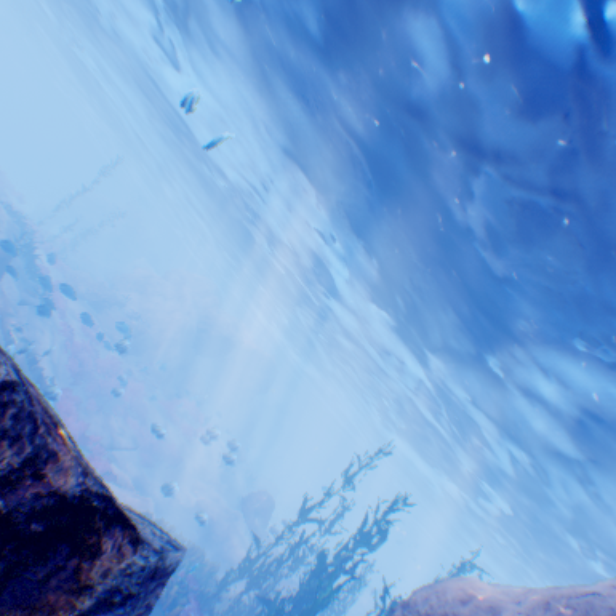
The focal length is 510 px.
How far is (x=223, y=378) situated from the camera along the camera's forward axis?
46637mm

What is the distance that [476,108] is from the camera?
362 inches

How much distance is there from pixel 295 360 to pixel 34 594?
5991cm

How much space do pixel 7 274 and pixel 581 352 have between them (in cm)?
2141

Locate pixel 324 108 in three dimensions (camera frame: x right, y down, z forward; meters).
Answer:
(0.42, -5.36, 13.63)

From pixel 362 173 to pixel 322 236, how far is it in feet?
22.3

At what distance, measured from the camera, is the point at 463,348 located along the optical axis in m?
17.3

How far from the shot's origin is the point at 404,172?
12.6 metres

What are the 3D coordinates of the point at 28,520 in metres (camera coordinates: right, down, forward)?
(-1.42, 1.08, 2.59)

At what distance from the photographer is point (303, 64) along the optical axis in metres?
13.0

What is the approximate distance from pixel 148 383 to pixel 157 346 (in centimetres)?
301

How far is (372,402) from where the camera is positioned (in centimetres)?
3874

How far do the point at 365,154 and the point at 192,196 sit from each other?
2926 cm

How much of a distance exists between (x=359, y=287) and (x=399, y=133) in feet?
35.0

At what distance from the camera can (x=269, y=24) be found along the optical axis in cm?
1293

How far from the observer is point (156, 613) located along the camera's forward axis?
13.0 m

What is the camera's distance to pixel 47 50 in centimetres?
5139

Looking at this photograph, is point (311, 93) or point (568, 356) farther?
point (311, 93)

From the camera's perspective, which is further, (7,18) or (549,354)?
(7,18)

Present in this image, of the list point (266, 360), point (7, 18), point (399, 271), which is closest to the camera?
point (399, 271)

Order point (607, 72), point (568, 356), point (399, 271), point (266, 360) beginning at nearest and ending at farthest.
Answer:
point (607, 72) < point (568, 356) < point (399, 271) < point (266, 360)

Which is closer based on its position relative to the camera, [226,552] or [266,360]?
[226,552]

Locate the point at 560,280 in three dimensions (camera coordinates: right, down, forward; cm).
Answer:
(521, -57, 1066)
